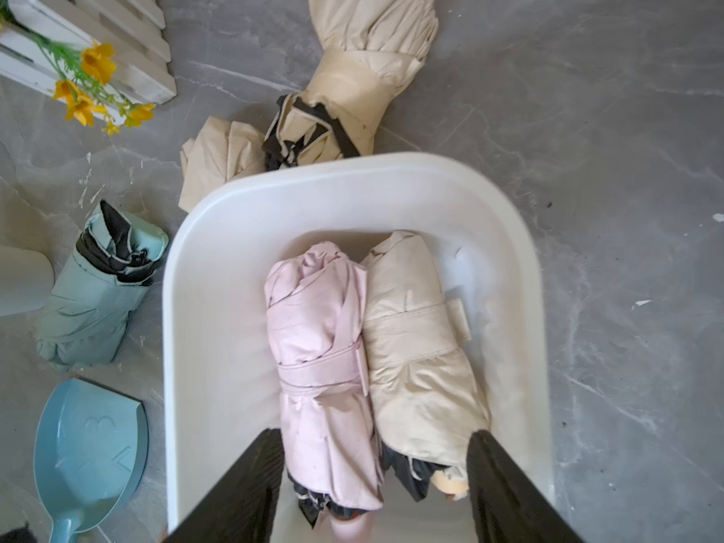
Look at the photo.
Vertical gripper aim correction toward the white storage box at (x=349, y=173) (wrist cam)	Up.
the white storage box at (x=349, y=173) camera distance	127 millimetres.
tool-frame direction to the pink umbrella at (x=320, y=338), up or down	Down.
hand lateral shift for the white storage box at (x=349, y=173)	Left: 9 millimetres.
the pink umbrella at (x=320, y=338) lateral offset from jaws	Left: 30 millimetres.
